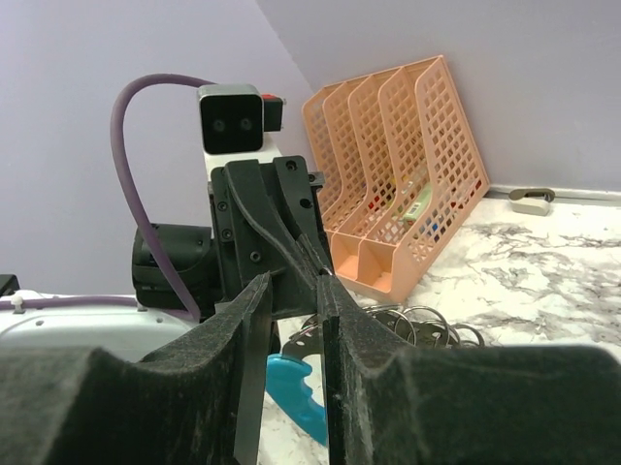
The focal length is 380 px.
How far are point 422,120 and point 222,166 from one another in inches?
17.39

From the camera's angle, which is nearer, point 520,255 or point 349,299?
point 349,299

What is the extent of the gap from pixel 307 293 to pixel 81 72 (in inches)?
25.92

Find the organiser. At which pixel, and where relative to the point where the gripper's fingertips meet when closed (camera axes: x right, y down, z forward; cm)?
[408,165], offset (18.6, -14.8, 56.6)

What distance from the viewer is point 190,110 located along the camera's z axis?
741 mm

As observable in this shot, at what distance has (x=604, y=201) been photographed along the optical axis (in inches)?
22.83

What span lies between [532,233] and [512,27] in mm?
306

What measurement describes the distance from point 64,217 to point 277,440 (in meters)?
0.508

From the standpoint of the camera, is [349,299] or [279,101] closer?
[349,299]

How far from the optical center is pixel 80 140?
64.2 cm

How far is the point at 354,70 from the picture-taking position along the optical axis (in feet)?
2.535

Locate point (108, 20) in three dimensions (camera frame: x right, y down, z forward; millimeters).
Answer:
(-348, -365, 644)

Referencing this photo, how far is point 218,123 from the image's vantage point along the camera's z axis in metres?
0.252

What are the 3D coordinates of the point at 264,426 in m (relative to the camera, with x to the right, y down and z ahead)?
(-0.076, 0.306, 0.603)

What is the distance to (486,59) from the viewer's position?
57.4 centimetres

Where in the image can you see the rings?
(417,325)

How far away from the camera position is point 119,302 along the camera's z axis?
13.01 inches

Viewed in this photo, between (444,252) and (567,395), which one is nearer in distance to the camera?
(567,395)

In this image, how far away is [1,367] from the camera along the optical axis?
0.108ft
